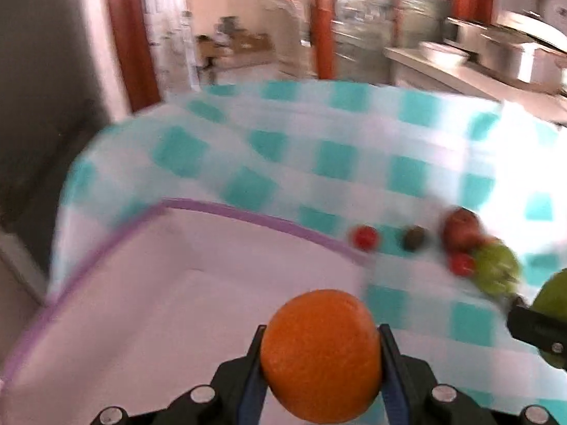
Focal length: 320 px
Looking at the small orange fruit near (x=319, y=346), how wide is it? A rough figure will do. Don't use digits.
Four centimetres.
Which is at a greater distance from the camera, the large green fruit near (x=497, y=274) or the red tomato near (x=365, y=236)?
The red tomato.
